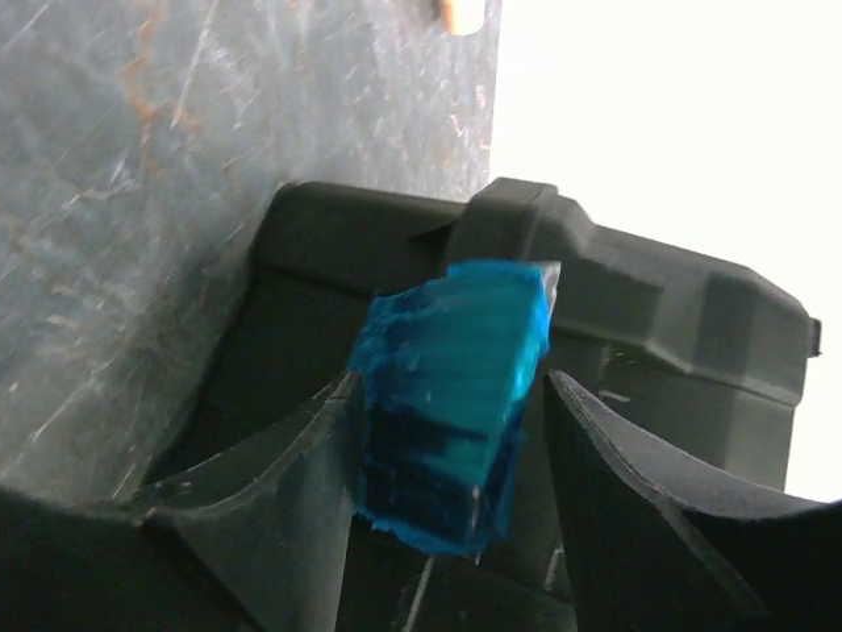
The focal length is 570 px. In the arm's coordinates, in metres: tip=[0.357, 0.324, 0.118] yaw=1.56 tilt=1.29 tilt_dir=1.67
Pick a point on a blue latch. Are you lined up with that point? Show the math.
Blue latch: at (450, 395)
Going straight down, the gripper lands at: (125, 307)
Error right in the image ≈ -0.015 m, ignoring height (the point only appears right of the landing spot because of the viewpoint)
Error up in the image ≈ 0.016 m, ignoring height (the point only appears below the landing spot because of the viewpoint)
Image right, in the arm's axes = (cos(yaw), sin(yaw)) = (cos(1.56), sin(1.56)) = (0.011, 1.000)
Image up, in the arm's axes = (-sin(yaw), cos(yaw)) = (-1.000, 0.011)
Move = error right * image right + error up * image up = -0.015 * (0.011, 1.000) + 0.016 * (-1.000, 0.011) = (-0.016, -0.015) m
Goal = tip + move = (0.357, 0.324) + (-0.016, -0.015) = (0.341, 0.309) m
Length of the move = sqrt((-0.016)^2 + (-0.015)^2) = 0.022 m
Lined up (within 0.02 m)? 0.022 >= 0.02, so no
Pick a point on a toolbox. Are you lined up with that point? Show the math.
Toolbox: at (667, 303)
Going straight down, the gripper lands at: (125, 307)
Error right in the image ≈ 0.052 m
Error up in the image ≈ -0.004 m
Image right, in the arm's axes = (cos(yaw), sin(yaw)) = (cos(1.56), sin(1.56)) = (0.011, 1.000)
Image up, in the arm's axes = (-sin(yaw), cos(yaw)) = (-1.000, 0.011)
Move = error right * image right + error up * image up = 0.052 * (0.011, 1.000) + (-0.004) * (-1.000, 0.011) = (0.005, 0.052) m
Goal = tip + move = (0.357, 0.324) + (0.005, 0.052) = (0.362, 0.376) m
Length of the move = sqrt(0.005^2 + 0.052^2) = 0.052 m
Lined up (within 0.02 m)? 0.052 >= 0.02, so no
